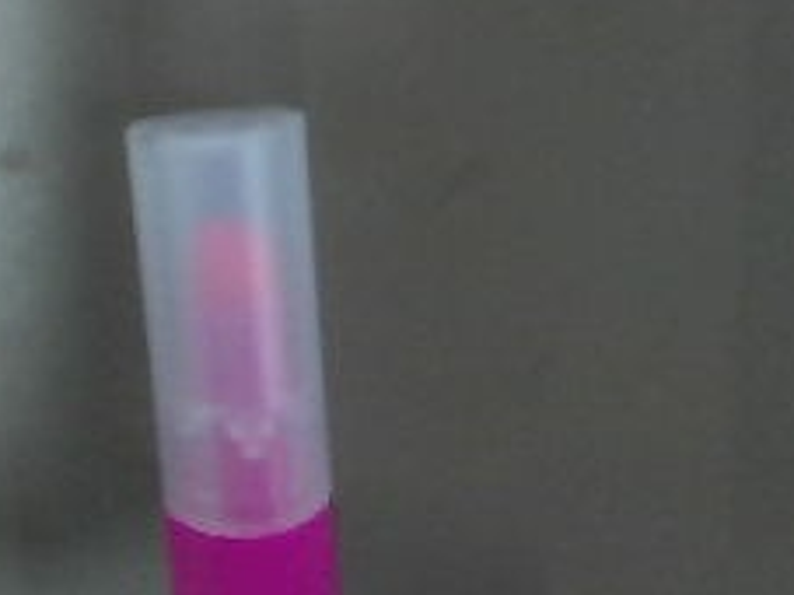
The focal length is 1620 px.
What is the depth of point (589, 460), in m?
0.155
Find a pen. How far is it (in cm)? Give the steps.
Location: (225, 232)
Endpoints: (172, 573), (332, 560)
Apparent size = √((332 − 172)² + (573 − 560)²) = 161 px
Actual size ≈ 1.5 cm
Distance = focal length × actual size / apparent size = 1620 × 1.5 / 161 = 15.1 cm
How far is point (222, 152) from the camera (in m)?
0.141
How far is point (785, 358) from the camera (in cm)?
15.4
